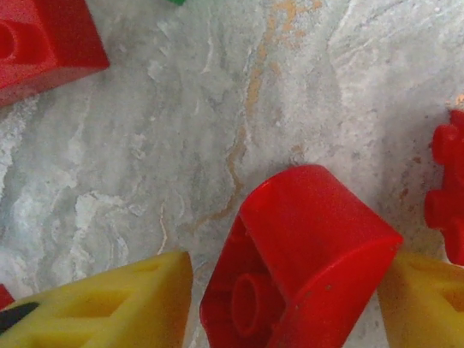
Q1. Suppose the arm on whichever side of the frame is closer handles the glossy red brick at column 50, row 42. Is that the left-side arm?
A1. yes

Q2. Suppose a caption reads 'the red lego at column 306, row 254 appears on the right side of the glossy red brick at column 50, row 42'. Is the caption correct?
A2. yes

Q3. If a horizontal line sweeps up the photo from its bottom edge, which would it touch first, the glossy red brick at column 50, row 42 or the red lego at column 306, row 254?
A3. the red lego

